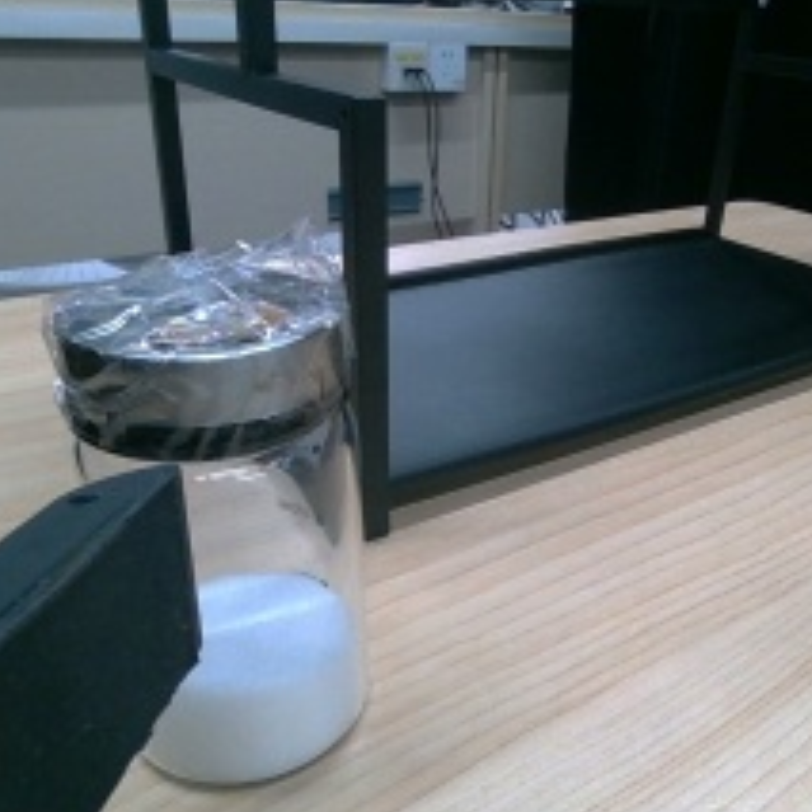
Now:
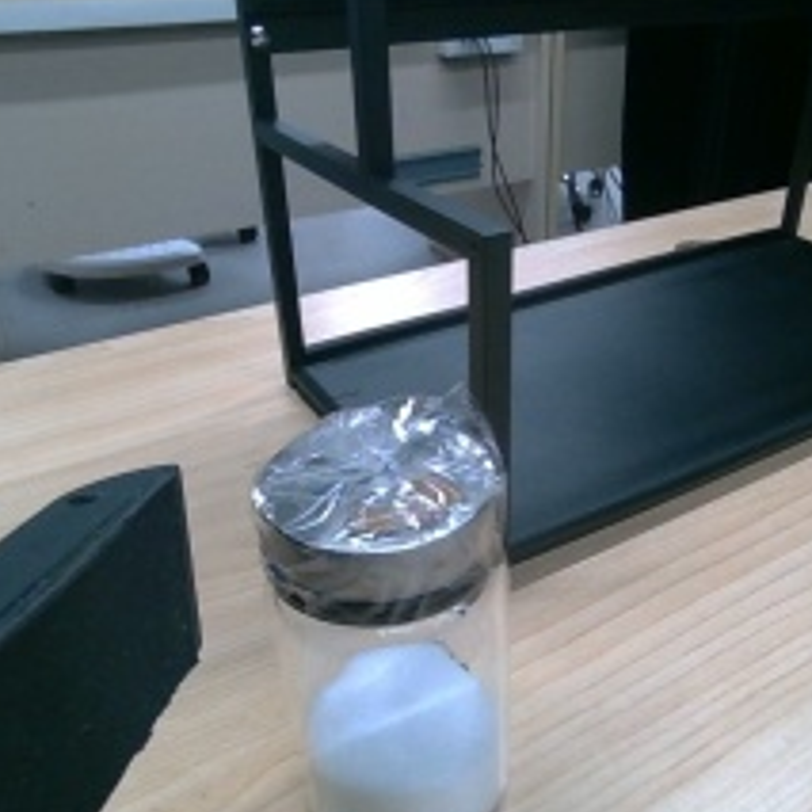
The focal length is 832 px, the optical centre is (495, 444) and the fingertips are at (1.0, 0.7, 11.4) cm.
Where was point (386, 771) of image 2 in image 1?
[219, 684]
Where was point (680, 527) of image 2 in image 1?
[582, 477]
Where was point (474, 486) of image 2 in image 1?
[306, 308]
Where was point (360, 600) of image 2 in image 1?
[161, 424]
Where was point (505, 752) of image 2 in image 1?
[362, 677]
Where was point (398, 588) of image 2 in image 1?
[206, 412]
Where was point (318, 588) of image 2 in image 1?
[111, 409]
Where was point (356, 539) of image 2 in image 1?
[155, 348]
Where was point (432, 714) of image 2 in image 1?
[278, 623]
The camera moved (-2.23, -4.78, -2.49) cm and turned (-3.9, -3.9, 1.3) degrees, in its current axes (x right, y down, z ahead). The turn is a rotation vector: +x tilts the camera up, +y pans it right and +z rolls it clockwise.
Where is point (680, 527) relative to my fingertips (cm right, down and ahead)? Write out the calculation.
Match in image 1: (582, 477)
Lens distortion: small
Without the rotation = (582, 477) rotated by (3.9, 3.9, -1.3) degrees = (640, 418)
Shift in y = 418 - 527 = -109 px
Pixels from centre = 418 - 444 = -26 px
Depth = (focal length * move down - pixels from centre * move ahead) / shift = (832 * (-4.78) - (-26) * (-2.49)) / (-109) = (-3976.96 - 64.74) / (-109) = -4041.7 / (-109) = 37.1 cm
Right of the camera = (x - centre x) * depth / focal length = (680 - 495) * 37.1 / 832 = 8.2 cm
Down from the camera = (y - centre y) * depth / focal length = (527 - 444) * 37.1 / 832 = 3.7 cm
Offset = (right, down, depth) - fingertips = (8.2, 3.7, 37.1) - (1.0, 0.7, 11.4) = (7.2, 3.0, 25.7) cm
If I closed now, would that point be between the fingertips? no
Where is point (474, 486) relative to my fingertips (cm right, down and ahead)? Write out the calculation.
Match in image 1: (306, 308)
Lens distortion: small
Without the rotation = (306, 308) rotated by (3.9, 3.9, -1.3) degrees = (359, 255)
Shift in y = 255 - 486 = -231 px
Pixels from centre = 255 - 444 = -189 px
Depth = (focal length * move down - pixels from centre * move ahead) / shift = (832 * (-4.78) - (-189) * (-2.49)) / (-231) = (-3976.96 - 470.61) / (-231) = -4447.57 / (-231) = 19.3 cm
Right of the camera = (x - centre x) * depth / focal length = (474 - 495) * 19.3 / 832 = -0.5 cm
Down from the camera = (y - centre y) * depth / focal length = (486 - 444) * 19.3 / 832 = 1.0 cm
Offset = (right, down, depth) - fingertips = (-0.5, 1.0, 19.3) - (1.0, 0.7, 11.4) = (-1.5, 0.3, 7.9) cm
If I closed now, would that point be between the fingertips? no
